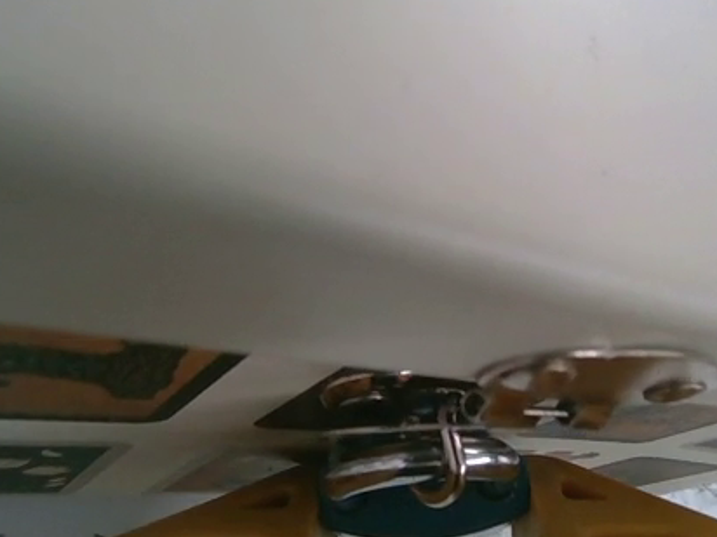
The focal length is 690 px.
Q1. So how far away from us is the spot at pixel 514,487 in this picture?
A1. about 8.1 centimeters

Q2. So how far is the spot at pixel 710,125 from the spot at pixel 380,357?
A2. about 4.5 centimeters

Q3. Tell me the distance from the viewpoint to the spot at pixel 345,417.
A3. about 7.9 centimeters

